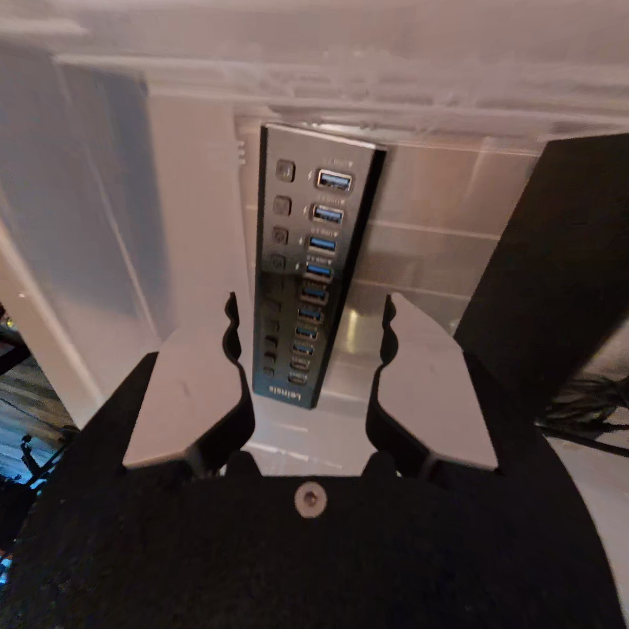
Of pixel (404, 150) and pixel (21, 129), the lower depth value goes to pixel (404, 150).
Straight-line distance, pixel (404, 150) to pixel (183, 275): 151 mm.
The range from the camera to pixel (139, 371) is 80 mm.
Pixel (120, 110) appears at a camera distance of 134 mm.
